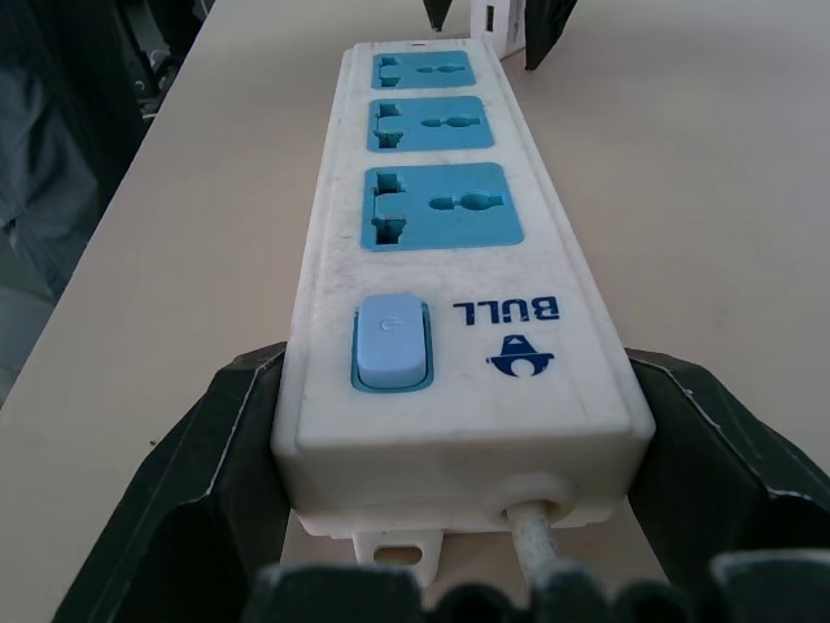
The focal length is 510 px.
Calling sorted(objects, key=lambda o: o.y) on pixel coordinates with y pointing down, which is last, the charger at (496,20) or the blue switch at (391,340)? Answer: the blue switch
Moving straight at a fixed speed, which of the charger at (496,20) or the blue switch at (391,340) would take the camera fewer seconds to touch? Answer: the blue switch
